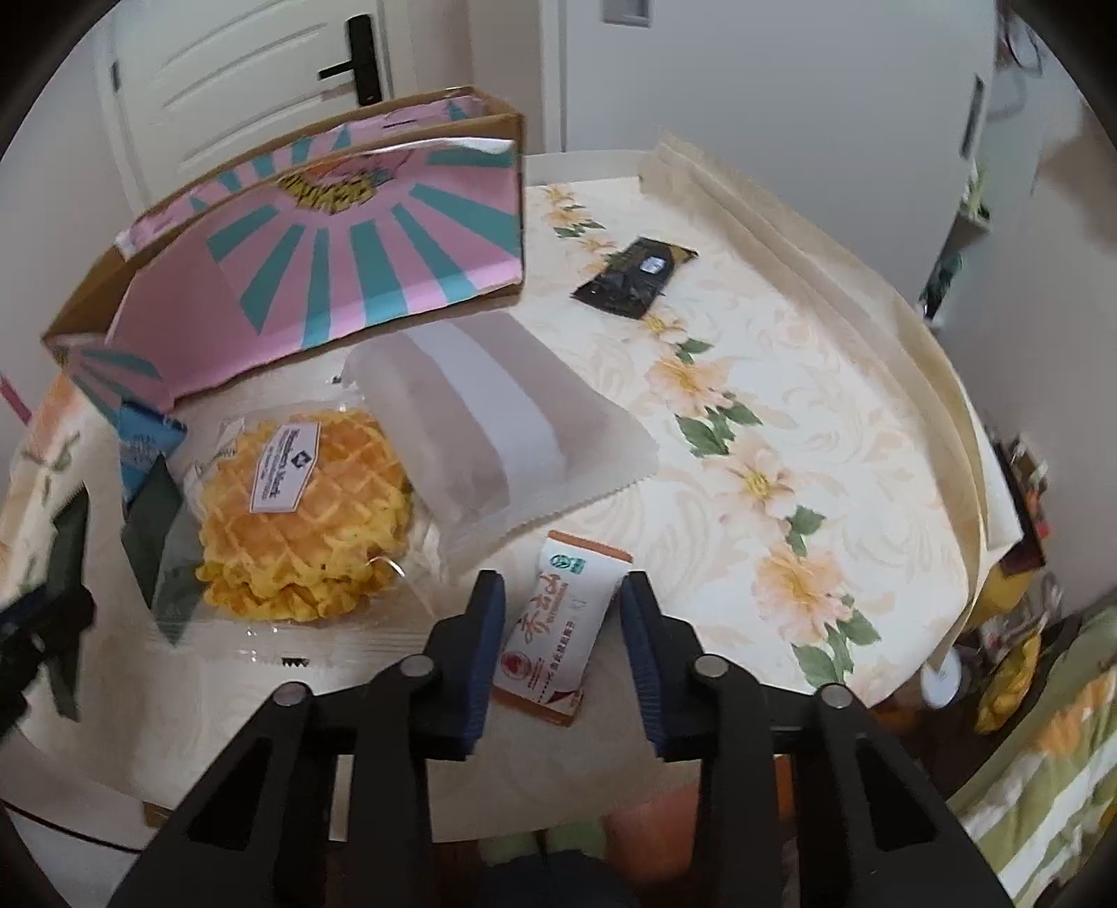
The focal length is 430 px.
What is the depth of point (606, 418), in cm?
12.7
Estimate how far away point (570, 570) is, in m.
0.127
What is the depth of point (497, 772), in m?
0.095
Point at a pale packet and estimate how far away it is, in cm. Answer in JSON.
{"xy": [549, 647], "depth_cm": 11.5}
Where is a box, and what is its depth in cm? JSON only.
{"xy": [288, 250], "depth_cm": 14.9}
